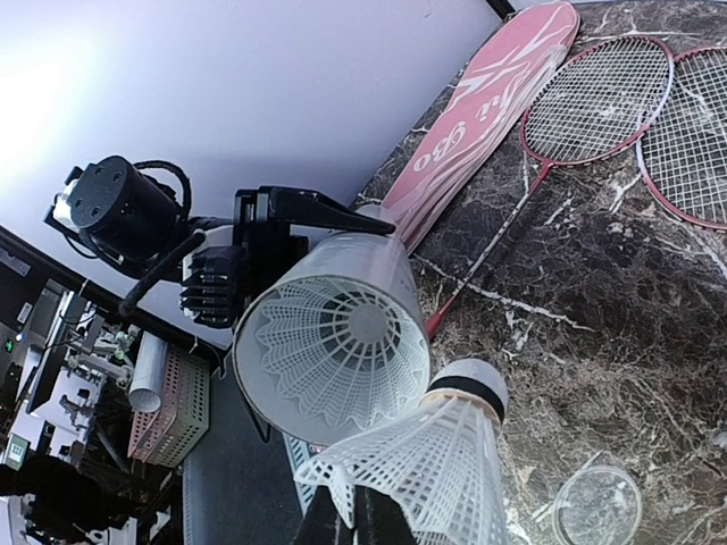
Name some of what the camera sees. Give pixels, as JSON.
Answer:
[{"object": "shuttlecock", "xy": [437, 466]}]

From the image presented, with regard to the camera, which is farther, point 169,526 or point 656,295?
point 169,526

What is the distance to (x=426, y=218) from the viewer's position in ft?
1.680

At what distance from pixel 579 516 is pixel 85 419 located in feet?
12.794

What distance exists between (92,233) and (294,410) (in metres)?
0.179

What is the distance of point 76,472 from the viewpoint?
2006mm

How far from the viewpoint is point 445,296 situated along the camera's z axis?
0.424 metres

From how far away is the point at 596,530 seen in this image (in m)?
0.187

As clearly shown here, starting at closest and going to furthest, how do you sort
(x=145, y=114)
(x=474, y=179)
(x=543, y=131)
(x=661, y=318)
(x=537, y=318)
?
(x=661, y=318) < (x=537, y=318) < (x=543, y=131) < (x=474, y=179) < (x=145, y=114)

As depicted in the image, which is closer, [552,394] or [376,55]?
[552,394]

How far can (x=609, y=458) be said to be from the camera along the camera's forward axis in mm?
210

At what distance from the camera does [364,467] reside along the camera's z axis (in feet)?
0.275

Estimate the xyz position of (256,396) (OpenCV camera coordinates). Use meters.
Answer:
(-0.034, 0.044, 0.130)

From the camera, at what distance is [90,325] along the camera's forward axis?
828mm

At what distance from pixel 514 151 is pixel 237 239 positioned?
0.371 metres

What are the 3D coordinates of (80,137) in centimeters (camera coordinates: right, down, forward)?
(-49.9, -24.8, 56.3)

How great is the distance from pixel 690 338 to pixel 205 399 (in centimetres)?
84.5

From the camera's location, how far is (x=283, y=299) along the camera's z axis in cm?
13.3
